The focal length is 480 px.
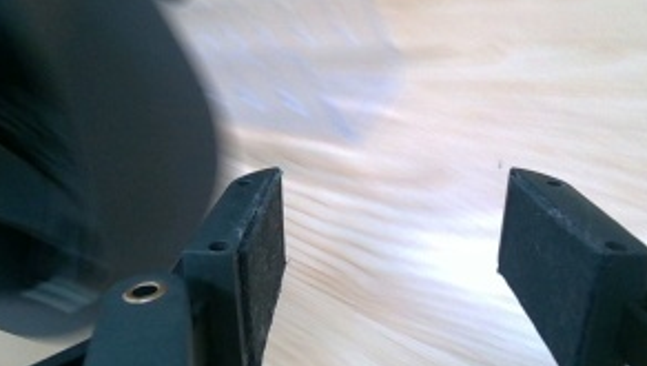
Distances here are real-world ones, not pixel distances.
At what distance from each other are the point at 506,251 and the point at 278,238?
54 millimetres

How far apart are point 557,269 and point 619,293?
0.012 m

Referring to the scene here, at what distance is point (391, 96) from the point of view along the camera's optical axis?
1.005ft

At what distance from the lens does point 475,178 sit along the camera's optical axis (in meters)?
0.235

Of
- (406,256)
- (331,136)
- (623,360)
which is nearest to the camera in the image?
(623,360)

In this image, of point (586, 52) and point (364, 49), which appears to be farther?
point (364, 49)

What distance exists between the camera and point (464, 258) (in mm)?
211

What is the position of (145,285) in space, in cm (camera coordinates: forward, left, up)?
(7.4, 2.7, -1.5)

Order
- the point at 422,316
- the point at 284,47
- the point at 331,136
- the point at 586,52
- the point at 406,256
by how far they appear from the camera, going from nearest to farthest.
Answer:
1. the point at 422,316
2. the point at 406,256
3. the point at 586,52
4. the point at 331,136
5. the point at 284,47

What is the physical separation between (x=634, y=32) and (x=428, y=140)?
4.88 inches

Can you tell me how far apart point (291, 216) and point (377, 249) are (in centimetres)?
6.4

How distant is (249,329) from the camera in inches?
3.10

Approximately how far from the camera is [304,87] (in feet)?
1.176

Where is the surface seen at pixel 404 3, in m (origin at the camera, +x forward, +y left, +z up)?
(0.372, -0.063, 0.140)

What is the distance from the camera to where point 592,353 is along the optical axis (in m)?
0.074

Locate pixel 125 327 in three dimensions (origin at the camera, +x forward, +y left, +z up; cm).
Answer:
(6.5, 2.6, -1.9)

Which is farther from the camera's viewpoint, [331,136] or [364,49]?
[364,49]

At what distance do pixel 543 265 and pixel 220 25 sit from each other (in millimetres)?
475

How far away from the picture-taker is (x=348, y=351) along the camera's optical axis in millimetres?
209

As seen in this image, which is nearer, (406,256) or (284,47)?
(406,256)

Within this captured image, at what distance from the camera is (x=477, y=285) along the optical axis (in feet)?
0.657

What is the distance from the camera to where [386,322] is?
0.688 feet

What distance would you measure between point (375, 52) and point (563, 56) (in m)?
0.132
